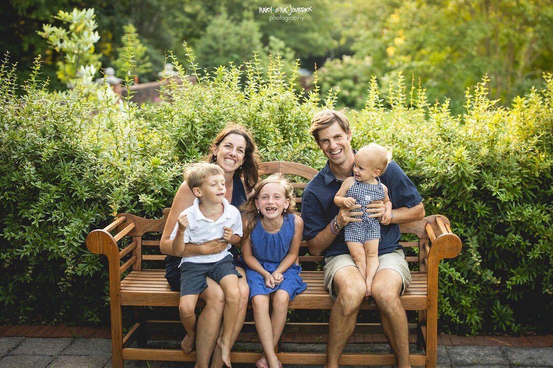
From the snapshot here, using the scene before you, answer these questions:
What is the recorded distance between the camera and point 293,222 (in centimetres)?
331

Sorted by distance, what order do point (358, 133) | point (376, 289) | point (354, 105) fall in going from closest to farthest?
point (376, 289), point (358, 133), point (354, 105)

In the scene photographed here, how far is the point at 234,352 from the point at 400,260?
1165 millimetres

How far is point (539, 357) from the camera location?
3.42 m

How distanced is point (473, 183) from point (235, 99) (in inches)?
76.8

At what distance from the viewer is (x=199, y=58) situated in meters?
18.5

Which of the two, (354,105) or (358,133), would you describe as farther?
(354,105)

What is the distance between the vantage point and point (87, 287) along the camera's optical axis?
13.0ft

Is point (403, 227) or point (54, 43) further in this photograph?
point (54, 43)

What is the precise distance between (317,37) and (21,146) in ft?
87.4

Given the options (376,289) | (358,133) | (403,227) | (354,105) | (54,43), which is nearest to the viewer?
(376,289)

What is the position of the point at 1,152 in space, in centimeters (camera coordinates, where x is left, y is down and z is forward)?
(205, -24, 387)

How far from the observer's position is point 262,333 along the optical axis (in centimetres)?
300

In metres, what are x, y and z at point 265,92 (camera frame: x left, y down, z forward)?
(0.09, -0.75, 4.25)

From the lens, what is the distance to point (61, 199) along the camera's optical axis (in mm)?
3834

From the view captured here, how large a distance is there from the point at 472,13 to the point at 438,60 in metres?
1.59

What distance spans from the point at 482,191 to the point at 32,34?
14.7m

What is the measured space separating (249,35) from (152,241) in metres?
15.4

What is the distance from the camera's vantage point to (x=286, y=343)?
3750 millimetres

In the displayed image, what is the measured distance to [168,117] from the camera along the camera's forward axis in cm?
419

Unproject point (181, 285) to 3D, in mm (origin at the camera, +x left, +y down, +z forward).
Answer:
(558, 596, 3045)

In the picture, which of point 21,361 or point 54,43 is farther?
point 54,43

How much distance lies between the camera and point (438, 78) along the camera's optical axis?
14.0 m
